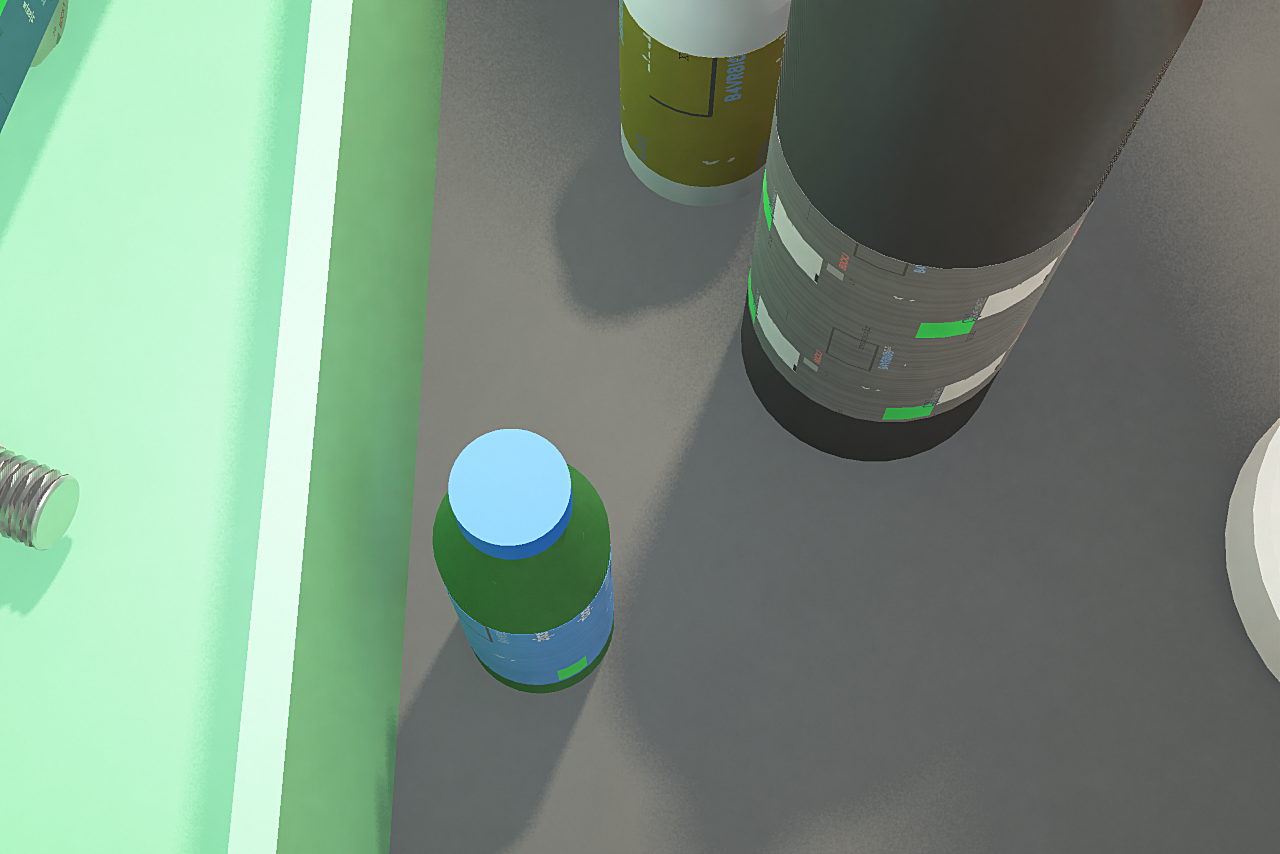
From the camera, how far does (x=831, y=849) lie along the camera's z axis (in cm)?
53.2

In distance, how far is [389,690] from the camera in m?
0.525

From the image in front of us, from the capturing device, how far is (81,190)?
0.604 meters

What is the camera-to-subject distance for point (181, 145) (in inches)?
24.01

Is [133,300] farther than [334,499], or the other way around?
[133,300]

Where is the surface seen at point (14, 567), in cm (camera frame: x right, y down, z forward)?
(-20.4, 4.6, 55.9)

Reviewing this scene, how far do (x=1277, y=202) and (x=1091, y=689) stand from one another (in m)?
0.192

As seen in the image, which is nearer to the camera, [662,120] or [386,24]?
[386,24]

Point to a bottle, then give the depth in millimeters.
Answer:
(526, 561), 431 millimeters

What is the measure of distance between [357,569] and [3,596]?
0.528ft

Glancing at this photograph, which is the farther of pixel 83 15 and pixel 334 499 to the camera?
pixel 83 15

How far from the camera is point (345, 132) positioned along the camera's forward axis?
0.430 metres

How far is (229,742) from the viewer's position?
21.26 inches

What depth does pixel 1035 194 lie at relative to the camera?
393 mm

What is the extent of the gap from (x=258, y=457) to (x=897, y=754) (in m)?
0.231

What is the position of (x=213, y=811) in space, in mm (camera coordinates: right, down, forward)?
(-133, 120, 533)

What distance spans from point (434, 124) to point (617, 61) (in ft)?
0.239

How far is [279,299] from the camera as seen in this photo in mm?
590
